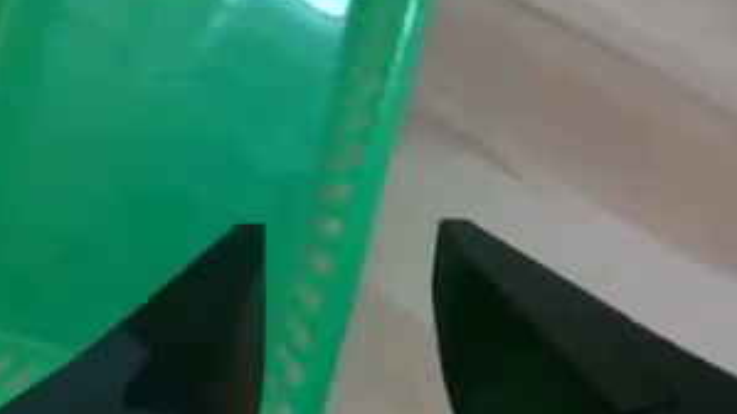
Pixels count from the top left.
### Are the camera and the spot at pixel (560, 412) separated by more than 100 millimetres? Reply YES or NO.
NO

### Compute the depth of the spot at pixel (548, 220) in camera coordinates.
205 millimetres

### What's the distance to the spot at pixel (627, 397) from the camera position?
66 millimetres

